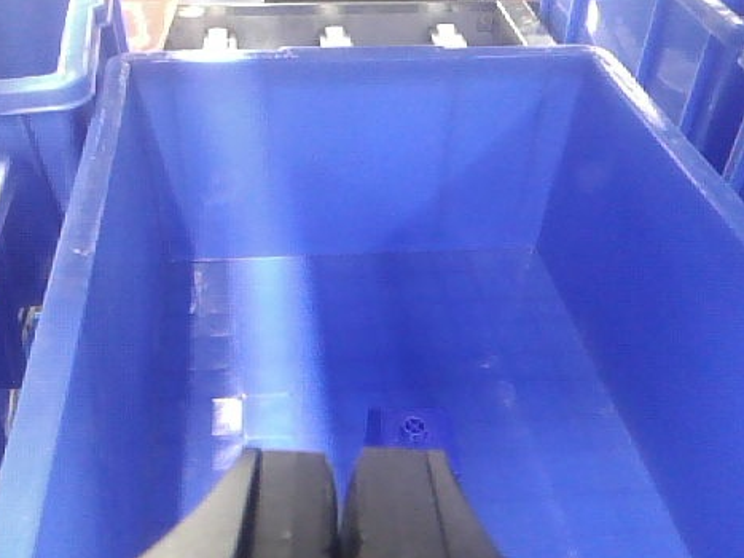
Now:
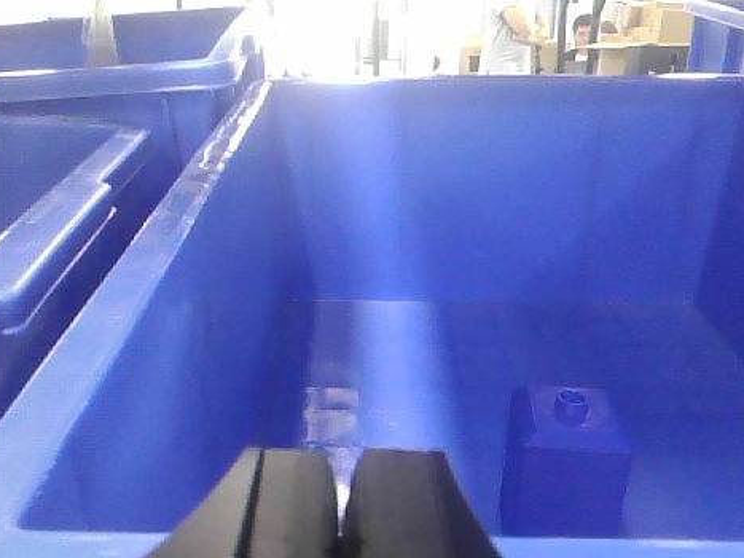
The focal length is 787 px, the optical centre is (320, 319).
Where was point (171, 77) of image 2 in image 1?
[25, 98]
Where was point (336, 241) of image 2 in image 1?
[210, 209]
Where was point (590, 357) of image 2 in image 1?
[444, 317]
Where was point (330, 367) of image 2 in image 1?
[211, 343]
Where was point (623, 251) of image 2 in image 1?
[475, 205]
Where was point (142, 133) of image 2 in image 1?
[2, 167]
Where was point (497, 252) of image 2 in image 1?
[363, 212]
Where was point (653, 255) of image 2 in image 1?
[502, 208]
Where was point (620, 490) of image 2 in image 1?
hidden
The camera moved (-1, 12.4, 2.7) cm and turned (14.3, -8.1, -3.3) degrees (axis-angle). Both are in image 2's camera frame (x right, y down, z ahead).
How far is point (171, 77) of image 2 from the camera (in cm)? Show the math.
Same point in image 1: (25, 98)
Lens distortion: small
With the camera's turn undone = (25, 98) rotated by (-14.3, 8.1, 3.3) degrees = (162, 293)
Parallax in y = 293 - 77 = 216 px
Pixels from centre = 293 - 319 = -26 px
Depth = (focal length * move down - pixels from centre * move ahead) / parallax = (787 * 12.4 - (-26) * 2.7) / 216 = (9758.8 - (-70.2)) / 216 = 9829 / 216 = 45.5 cm
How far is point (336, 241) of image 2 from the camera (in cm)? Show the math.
Same point in image 1: (210, 209)
Lens distortion: small
With the camera's turn undone = (210, 209) rotated by (-14.3, 8.1, 3.3) degrees = (323, 404)
Parallax in y = 404 - 241 = 163 px
Pixels from centre = 404 - 319 = 85 px
Depth = (focal length * move down - pixels from centre * move ahead) / parallax = (787 * 12.4 - 85 * 2.7) / 163 = (9758.8 - 229.5) / 163 = 9529.3 / 163 = 58.5 cm
